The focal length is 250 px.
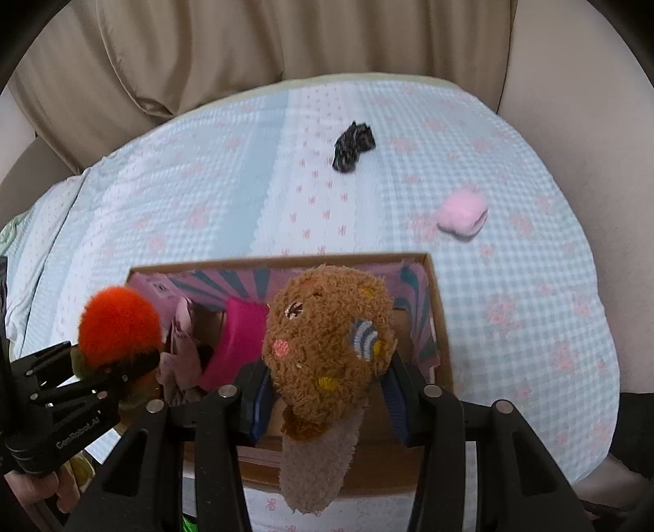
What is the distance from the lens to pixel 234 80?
597mm

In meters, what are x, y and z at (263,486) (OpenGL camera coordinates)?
(-0.037, -0.123, -0.108)

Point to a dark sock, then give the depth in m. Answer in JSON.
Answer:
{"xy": [354, 145], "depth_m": 0.349}

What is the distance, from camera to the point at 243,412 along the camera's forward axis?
70 mm

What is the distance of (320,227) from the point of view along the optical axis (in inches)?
12.38

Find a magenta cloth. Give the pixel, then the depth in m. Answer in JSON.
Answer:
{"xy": [241, 336], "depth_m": 0.202}

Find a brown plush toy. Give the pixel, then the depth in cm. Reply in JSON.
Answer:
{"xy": [327, 340], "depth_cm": 8.7}

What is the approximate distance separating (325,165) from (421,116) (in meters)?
0.26

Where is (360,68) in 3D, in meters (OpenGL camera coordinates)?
(0.110, 0.686, -0.590)

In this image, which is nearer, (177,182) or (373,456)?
(373,456)

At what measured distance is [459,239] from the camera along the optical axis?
0.28 meters

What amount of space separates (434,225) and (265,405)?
0.29m

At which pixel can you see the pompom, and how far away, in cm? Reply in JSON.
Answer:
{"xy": [119, 323], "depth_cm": 10.8}

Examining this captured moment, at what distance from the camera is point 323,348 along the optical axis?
8.5cm

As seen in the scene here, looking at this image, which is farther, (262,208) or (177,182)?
(177,182)

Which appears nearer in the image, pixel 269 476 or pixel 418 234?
pixel 269 476

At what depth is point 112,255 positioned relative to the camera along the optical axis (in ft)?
1.20

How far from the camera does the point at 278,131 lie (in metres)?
0.44

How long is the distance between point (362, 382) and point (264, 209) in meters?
0.31

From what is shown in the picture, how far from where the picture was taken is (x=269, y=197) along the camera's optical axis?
35.5cm

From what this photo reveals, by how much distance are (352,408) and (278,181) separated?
0.36 metres
